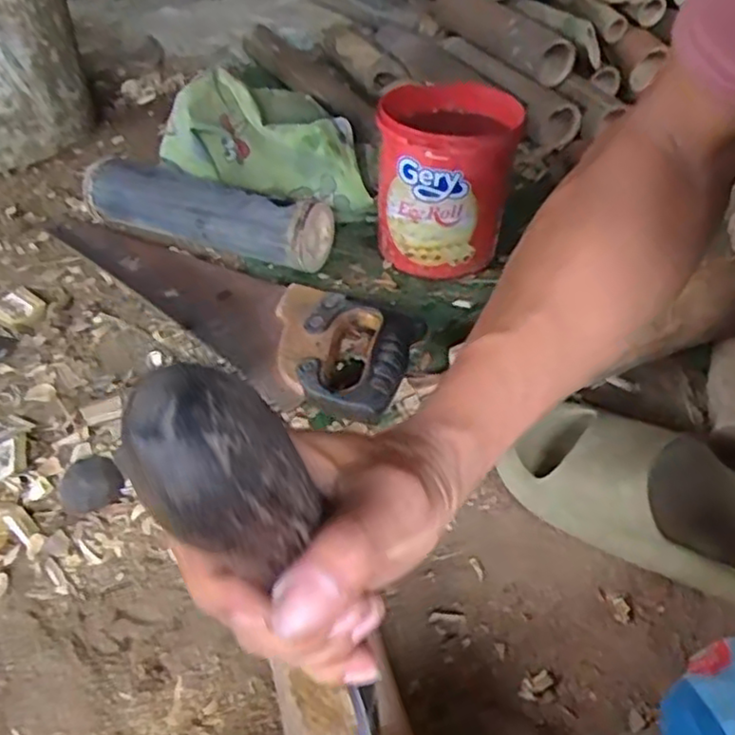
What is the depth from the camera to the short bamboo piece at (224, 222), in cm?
76.3
